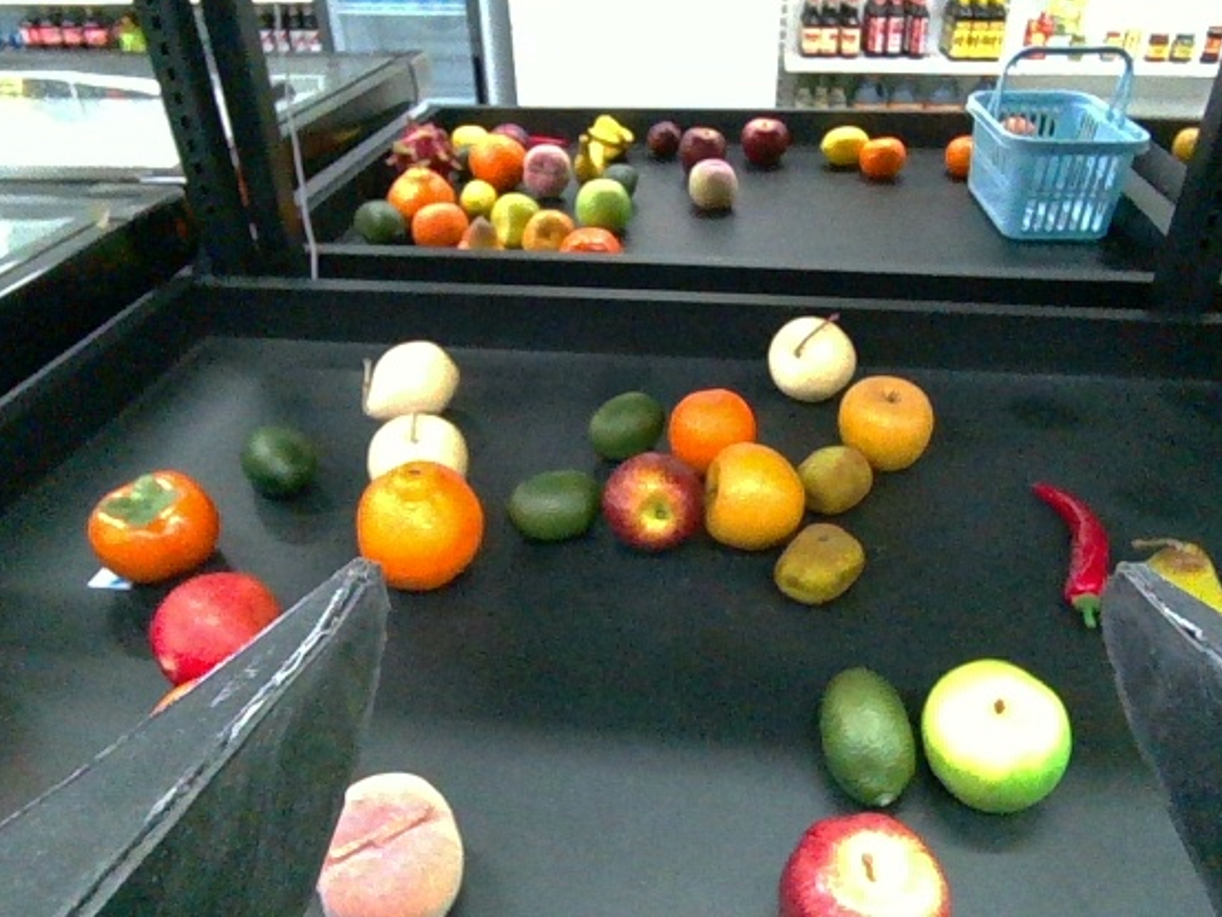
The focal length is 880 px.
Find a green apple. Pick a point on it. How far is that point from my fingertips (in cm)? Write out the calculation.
Where the fingertips would meet: at (734, 595), depth ≈ 10.0 cm
Green apple: at (995, 734), depth ≈ 51.1 cm
Forward = object depth - fingertip depth = 51.1 - 10.0 = 41.1 cm
Right of the fingertips ≈ 18.5 cm
Down from the fingertips ≈ 17.4 cm
Straight-line distance = √(forward² + right² + down²) = √(41.1² + 18.5² + 17.4²) = 48.3 cm
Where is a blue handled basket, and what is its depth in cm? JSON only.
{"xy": [1055, 155], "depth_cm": 135.4}
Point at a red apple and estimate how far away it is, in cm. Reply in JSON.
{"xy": [655, 502], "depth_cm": 71.0}
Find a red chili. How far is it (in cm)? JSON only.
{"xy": [1079, 549], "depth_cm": 70.4}
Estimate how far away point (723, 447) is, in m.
0.801
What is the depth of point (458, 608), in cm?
67.9
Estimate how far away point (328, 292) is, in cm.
104.1
